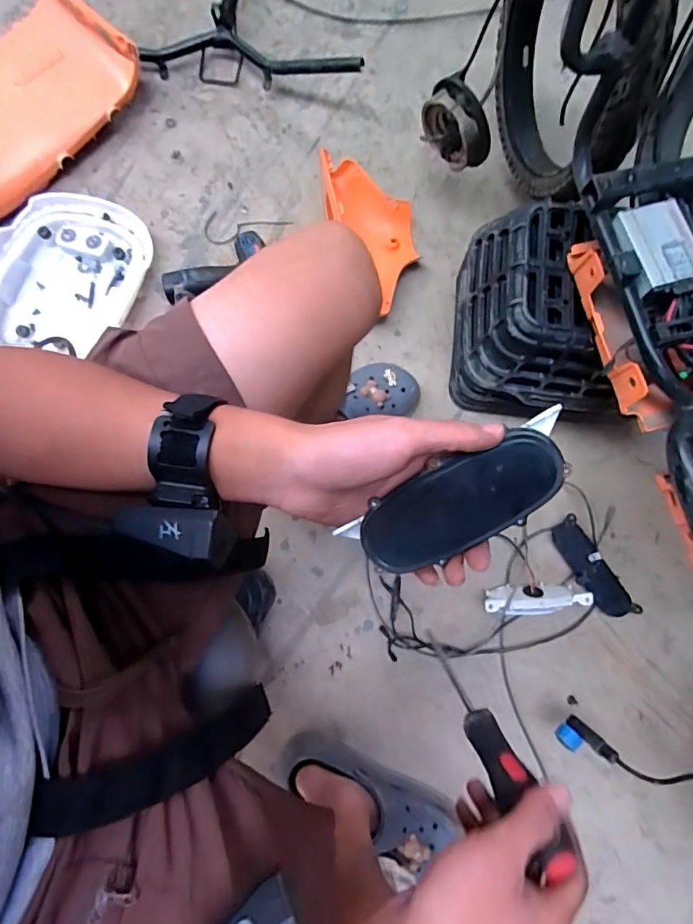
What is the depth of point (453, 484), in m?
0.284
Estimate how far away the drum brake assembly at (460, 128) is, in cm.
73.2
